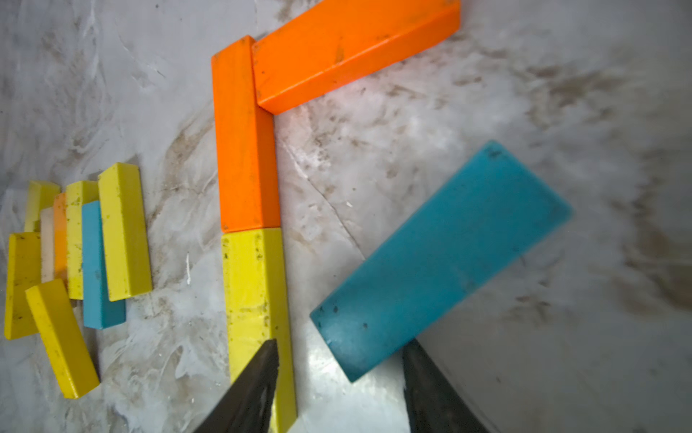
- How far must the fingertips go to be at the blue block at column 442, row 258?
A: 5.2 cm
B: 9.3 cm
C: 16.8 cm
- A: 5.2 cm
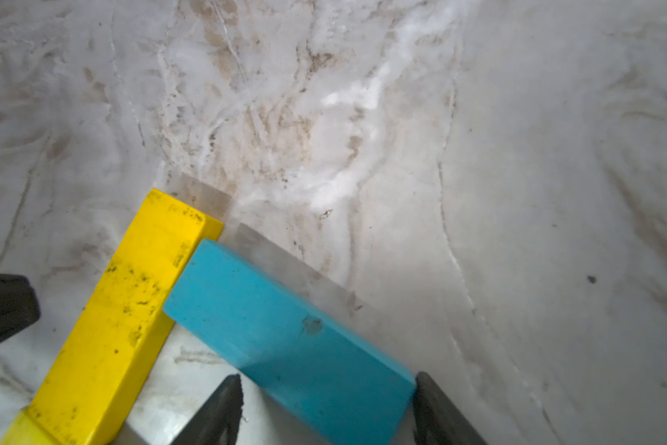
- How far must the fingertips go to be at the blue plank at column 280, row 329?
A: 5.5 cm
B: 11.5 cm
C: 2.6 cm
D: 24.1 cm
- C: 2.6 cm
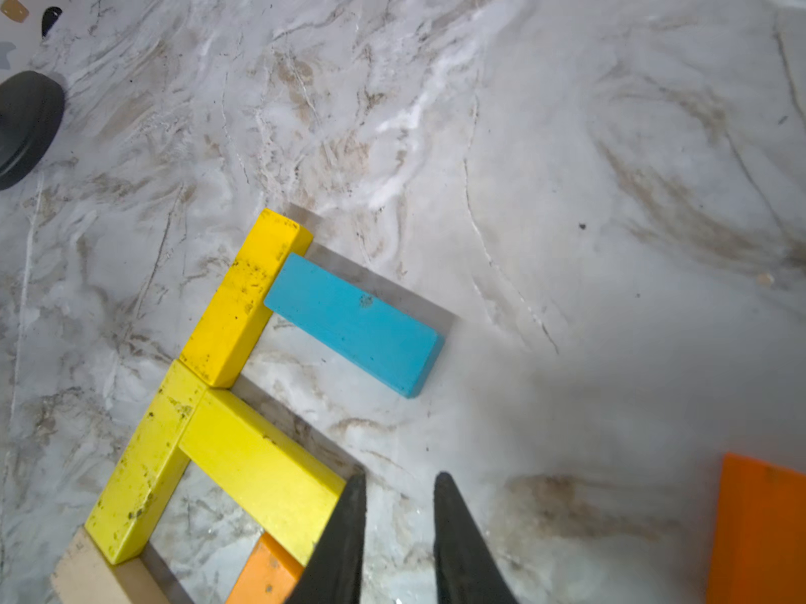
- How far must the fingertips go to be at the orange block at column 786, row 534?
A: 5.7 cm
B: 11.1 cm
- B: 11.1 cm
